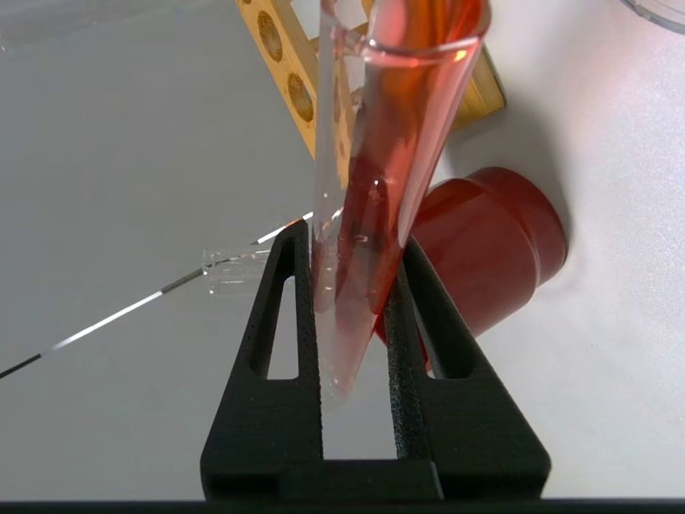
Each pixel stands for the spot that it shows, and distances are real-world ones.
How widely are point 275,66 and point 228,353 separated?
271 mm

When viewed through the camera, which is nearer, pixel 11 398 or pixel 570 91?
pixel 570 91

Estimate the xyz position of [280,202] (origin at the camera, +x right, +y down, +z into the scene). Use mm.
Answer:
(-57, -50, 418)

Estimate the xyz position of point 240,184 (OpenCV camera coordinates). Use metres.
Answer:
(-0.091, -0.065, 0.406)

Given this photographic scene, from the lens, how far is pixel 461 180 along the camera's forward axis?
0.239 metres

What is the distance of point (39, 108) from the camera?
351 millimetres

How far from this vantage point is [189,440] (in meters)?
0.396

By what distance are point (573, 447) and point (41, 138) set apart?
463 mm

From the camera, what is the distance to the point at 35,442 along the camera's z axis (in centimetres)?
35.9

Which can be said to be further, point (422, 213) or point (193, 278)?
point (193, 278)

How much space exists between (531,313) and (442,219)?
114 mm

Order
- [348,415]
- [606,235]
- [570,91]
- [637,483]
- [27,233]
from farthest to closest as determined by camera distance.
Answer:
[348,415] > [27,233] > [637,483] > [606,235] > [570,91]

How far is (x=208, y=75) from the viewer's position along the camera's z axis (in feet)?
1.295

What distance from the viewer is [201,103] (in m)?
0.394

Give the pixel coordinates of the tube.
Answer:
(396, 143)

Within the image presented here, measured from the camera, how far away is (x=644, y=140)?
7.04 inches

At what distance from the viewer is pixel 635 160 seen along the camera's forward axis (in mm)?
186

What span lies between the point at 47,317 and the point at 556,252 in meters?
0.373
